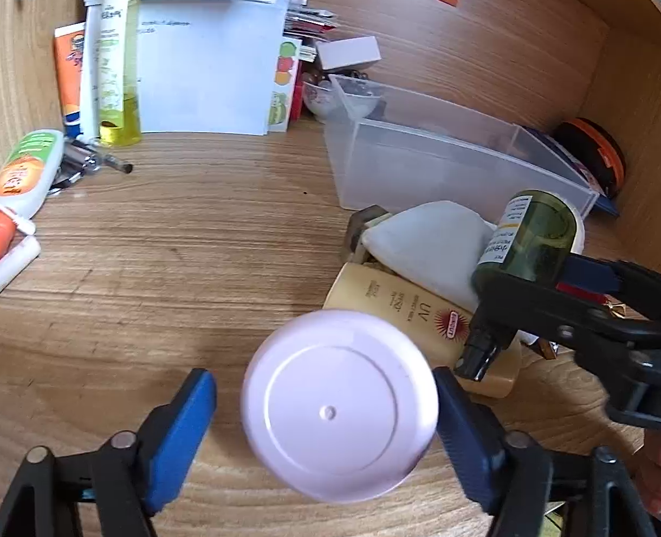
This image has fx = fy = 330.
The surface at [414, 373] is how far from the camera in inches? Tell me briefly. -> 3.5 inches from the camera.
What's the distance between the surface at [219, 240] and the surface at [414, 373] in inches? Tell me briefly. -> Best guess: 5.8 inches.
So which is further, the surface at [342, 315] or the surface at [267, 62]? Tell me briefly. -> The surface at [267, 62].
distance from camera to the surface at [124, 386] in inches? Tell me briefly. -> Roughly 4.6 inches.
